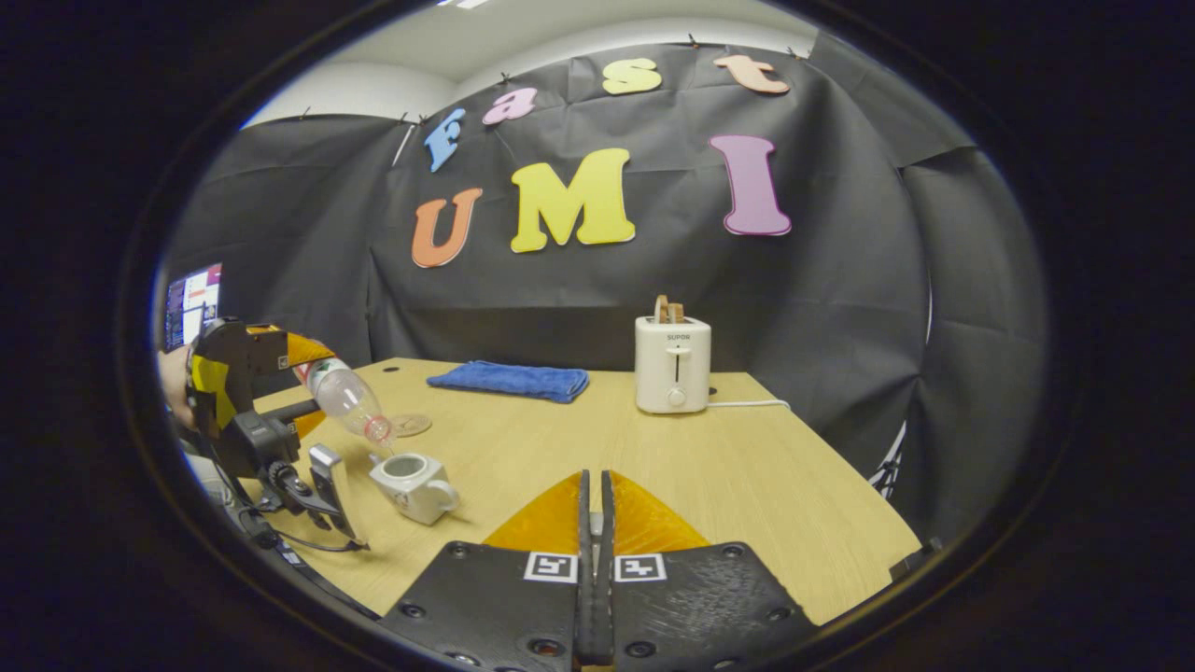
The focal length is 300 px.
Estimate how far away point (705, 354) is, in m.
0.431
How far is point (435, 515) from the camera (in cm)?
18.9
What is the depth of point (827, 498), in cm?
18.8
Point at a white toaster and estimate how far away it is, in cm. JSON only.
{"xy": [669, 343], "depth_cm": 43.1}
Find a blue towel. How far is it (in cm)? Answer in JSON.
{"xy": [533, 381], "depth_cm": 59.3}
